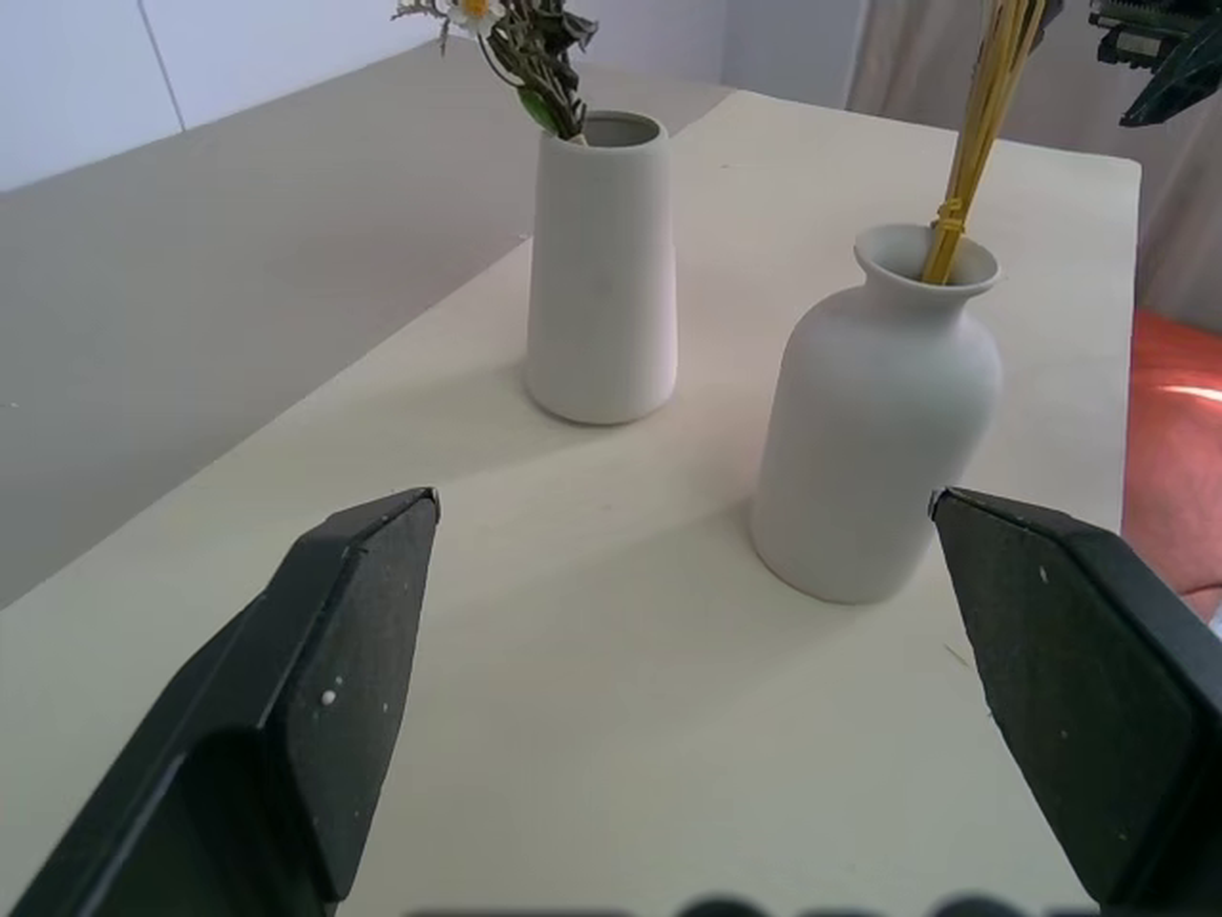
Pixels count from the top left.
The tall vase at (602,268) lies, in relation to the round vase at (877,440), on the left side of it in the image.
In this shot, the vertical image direction of the tall vase at (602,268) with respect to the round vase at (877,440) is up.
